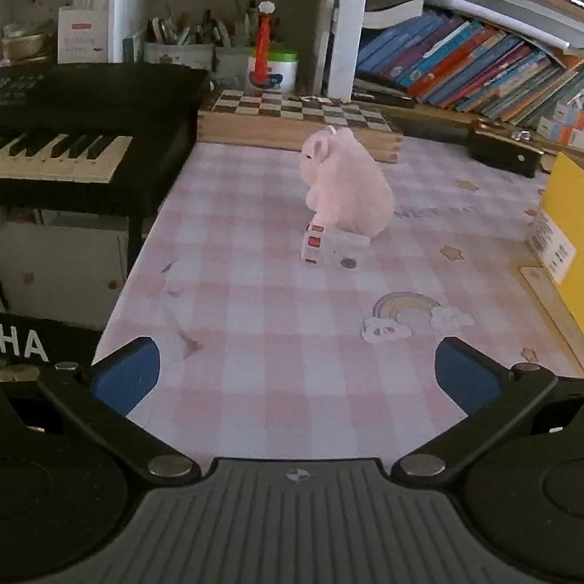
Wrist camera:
<question>Would turning the camera to the right make the black Yamaha keyboard @ x=6, y=132 drift toward the edge of the frame?</question>
<answer>yes</answer>
<question>Which side border of the image, left or right, has more space between it and the black Yamaha keyboard @ x=6, y=132?</question>
<answer>right</answer>
